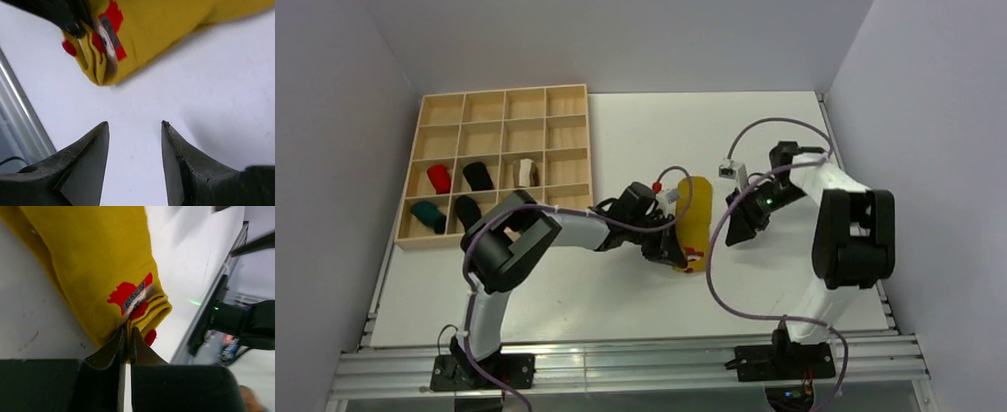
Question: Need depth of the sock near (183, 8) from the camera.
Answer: 0.158 m.

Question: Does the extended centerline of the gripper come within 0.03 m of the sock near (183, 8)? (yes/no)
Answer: No.

